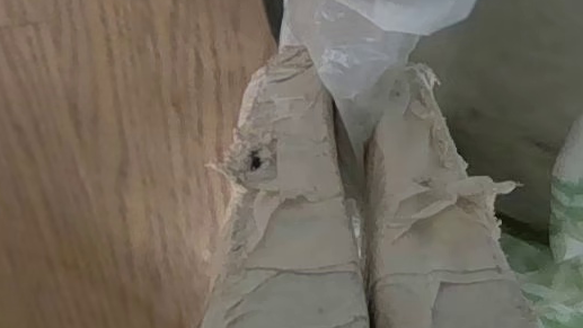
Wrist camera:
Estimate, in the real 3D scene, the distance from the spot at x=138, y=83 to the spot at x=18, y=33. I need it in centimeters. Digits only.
7.4
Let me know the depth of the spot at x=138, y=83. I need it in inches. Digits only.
16.7
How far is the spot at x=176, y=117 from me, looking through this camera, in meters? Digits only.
0.432
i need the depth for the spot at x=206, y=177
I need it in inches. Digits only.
17.7
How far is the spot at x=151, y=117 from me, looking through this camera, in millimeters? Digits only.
432
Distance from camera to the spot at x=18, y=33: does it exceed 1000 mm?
Nope
